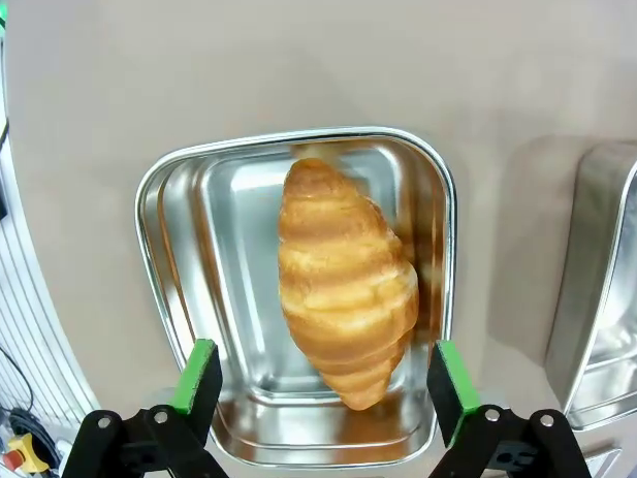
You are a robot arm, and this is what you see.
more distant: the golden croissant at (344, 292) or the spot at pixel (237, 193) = The spot at pixel (237, 193).
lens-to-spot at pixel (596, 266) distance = 15.1 centimetres.
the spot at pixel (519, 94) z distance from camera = 16.5 centimetres.
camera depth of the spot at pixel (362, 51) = 16.5 centimetres.
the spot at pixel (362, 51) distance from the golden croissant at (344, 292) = 11.5 centimetres.
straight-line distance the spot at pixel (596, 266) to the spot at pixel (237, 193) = 18.9 centimetres.
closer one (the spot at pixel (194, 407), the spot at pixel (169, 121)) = The spot at pixel (194, 407).
